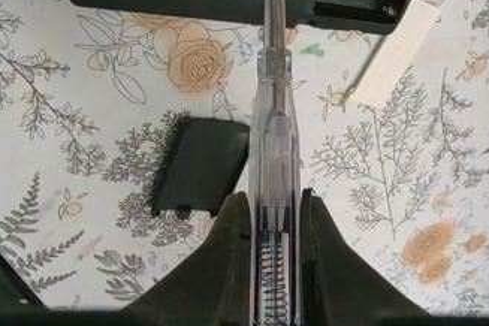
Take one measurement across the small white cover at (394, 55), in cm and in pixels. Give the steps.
Actual size ≈ 6.1 cm
Edge pixels: (362, 104), (430, 3)
Size in the image = √((430 - 362)² + (104 - 3)²) = 122 px
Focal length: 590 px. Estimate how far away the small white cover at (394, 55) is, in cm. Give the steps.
Distance from the camera = focal length · actual size / size in the image = 590 · 6.1 / 122 = 29.5 cm
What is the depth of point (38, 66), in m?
0.225
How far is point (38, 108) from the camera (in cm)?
23.6
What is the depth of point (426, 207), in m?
0.402
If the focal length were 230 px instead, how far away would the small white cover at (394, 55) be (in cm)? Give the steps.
Distance from the camera = focal length · actual size / size in the image = 230 · 6.1 / 122 = 11.5 cm
